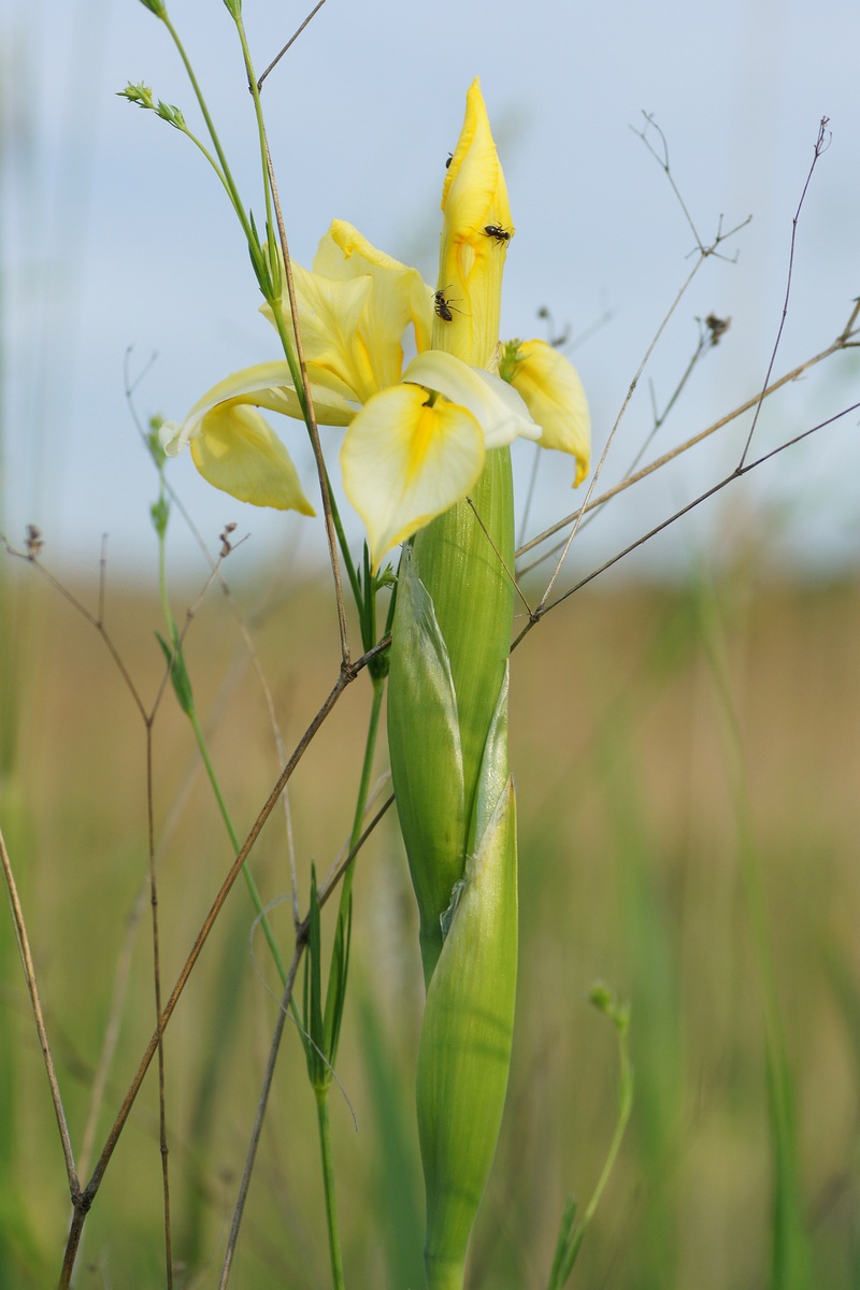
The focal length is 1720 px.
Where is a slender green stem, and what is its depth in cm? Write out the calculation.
Location: (237, 851)
Opposite edges: (189, 715), (285, 983)
Size in the image = √((285 − 189)² + (983 − 715)²) = 285 px
Physical size ≈ 4.9 cm
Distance = focal length × physical size / size in the image = 1720 × 4.9 / 285 = 29.6 cm
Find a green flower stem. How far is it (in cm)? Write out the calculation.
Location: (260, 138)
Opposite edges: (240, 9), (273, 267)
Size in the image = √((273 − 240)² + (267 − 9)²) = 260 px
Physical size ≈ 3.9 cm
Distance = focal length × physical size / size in the image = 1720 × 3.9 / 260 = 25.8 cm
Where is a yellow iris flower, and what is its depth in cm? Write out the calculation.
Location: (373, 381)
Opposite edges: (230, 492), (509, 241)
Size in the image = √((509 − 230)² + (492 − 241)²) = 375 px
Physical size ≈ 6.1 cm
Distance = focal length × physical size / size in the image = 1720 × 6.1 / 375 = 28.0 cm
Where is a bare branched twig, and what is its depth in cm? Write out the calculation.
Location: (276, 1041)
Opposite edges: (218, 1289), (392, 793)
Size in the image = √((392 − 218)² + (1289 − 793)²) = 526 px
Physical size ≈ 8.7 cm
Distance = focal length × physical size / size in the image = 1720 × 8.7 / 526 = 28.4 cm
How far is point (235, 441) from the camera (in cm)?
29.3
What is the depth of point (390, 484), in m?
0.244
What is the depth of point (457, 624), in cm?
27.9
